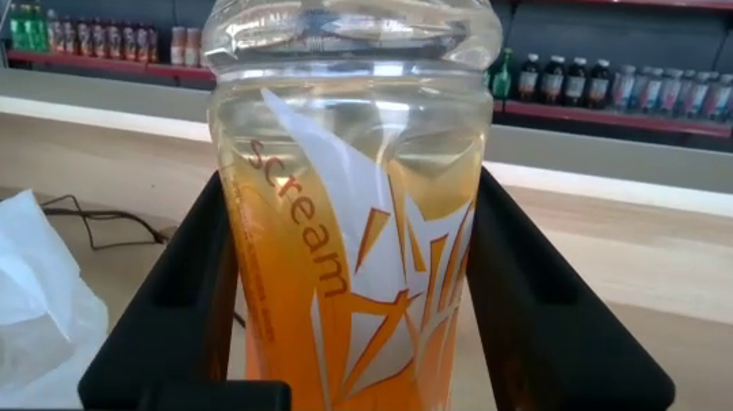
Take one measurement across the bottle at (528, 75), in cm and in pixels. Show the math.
True span ~ 18.2 cm
Endpoints: (525, 101), (531, 54)
Span in the image = sqrt((531 - 525)**2 + (101 - 54)**2) = 47 px
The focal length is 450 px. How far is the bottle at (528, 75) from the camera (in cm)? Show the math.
Distance from the camera = focal length * true span / span in the image = 450 * 18.2 / 47 = 174.3 cm
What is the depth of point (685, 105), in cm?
154.9
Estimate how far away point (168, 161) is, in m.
0.519
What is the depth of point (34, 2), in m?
1.938
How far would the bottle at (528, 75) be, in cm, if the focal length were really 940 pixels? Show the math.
Distance from the camera = focal length * true span / span in the image = 940 * 18.2 / 47 = 364.0 cm
